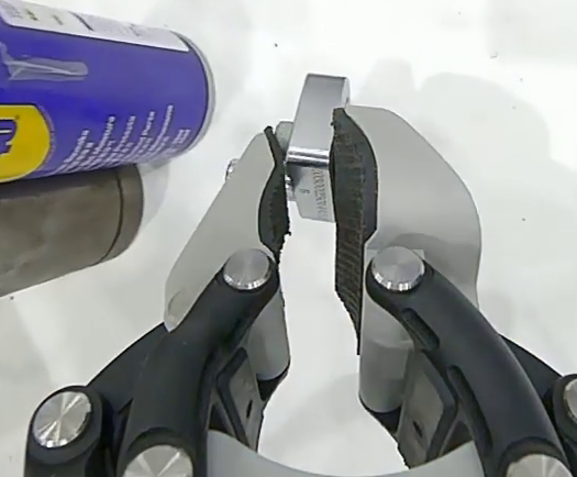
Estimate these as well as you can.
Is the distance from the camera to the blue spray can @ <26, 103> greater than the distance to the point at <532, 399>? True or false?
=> true
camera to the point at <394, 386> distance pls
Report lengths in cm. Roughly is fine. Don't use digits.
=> nine centimetres
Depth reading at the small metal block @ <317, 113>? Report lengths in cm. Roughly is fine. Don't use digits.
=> twelve centimetres
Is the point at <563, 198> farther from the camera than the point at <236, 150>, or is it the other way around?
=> the point at <236, 150>
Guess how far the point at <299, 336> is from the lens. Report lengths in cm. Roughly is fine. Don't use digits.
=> eighteen centimetres
